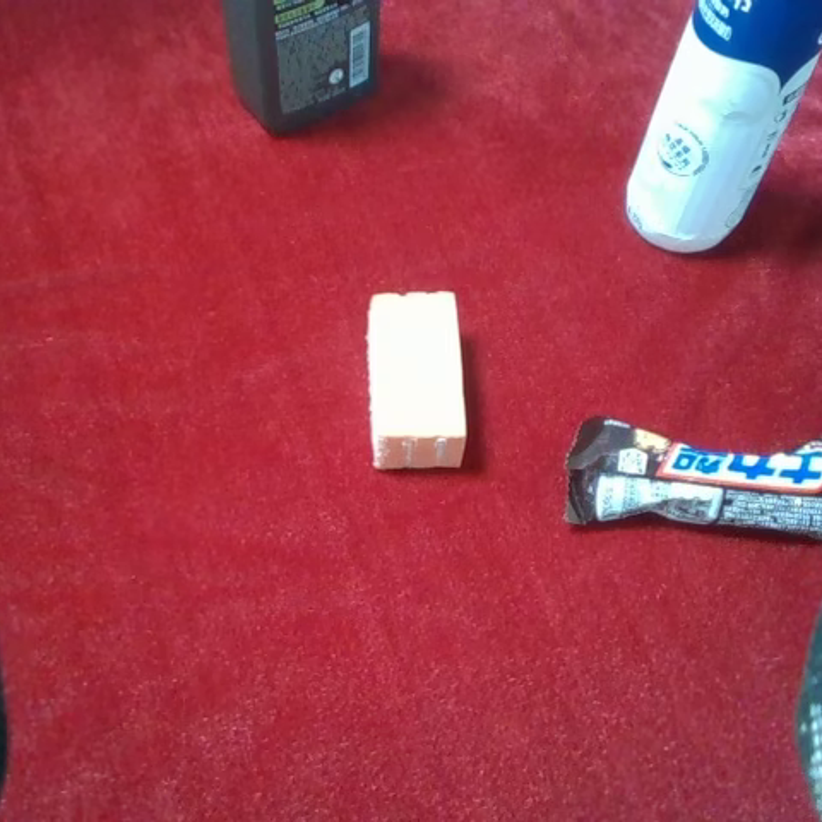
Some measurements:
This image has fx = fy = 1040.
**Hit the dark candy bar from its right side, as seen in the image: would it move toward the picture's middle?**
Yes.

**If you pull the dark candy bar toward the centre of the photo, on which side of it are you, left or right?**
Left.

